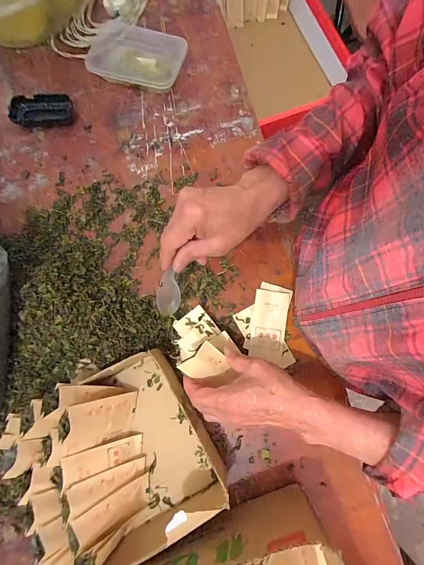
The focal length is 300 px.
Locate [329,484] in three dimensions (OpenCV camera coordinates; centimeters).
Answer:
(17.2, 29.6, 43.1)

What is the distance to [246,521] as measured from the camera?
37.0cm

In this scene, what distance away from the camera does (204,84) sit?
564mm

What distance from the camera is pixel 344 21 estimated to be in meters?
0.937

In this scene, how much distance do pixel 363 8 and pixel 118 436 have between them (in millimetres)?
1193

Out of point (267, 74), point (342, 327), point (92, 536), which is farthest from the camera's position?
point (267, 74)

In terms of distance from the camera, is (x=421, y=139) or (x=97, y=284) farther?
(x=97, y=284)

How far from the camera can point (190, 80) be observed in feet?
1.851

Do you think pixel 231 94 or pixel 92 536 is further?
pixel 231 94

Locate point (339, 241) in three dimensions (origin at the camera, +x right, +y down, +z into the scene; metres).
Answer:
(0.132, -0.043, 0.309)

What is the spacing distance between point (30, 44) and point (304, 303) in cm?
72.2

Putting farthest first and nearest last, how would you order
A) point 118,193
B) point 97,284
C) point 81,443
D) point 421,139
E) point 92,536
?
1. point 118,193
2. point 97,284
3. point 81,443
4. point 92,536
5. point 421,139

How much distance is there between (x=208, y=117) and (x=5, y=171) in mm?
375

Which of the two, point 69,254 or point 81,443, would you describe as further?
point 69,254

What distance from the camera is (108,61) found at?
564mm

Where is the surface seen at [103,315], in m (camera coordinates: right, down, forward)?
(-0.161, 0.049, 0.443)

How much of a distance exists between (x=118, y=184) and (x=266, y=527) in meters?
0.546

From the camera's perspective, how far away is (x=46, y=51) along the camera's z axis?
578 millimetres

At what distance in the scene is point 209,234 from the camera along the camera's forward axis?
31.6cm

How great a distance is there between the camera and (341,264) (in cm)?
29.9

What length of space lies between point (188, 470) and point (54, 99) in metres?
0.658

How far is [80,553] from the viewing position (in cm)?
32.5

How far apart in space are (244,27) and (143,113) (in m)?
0.639
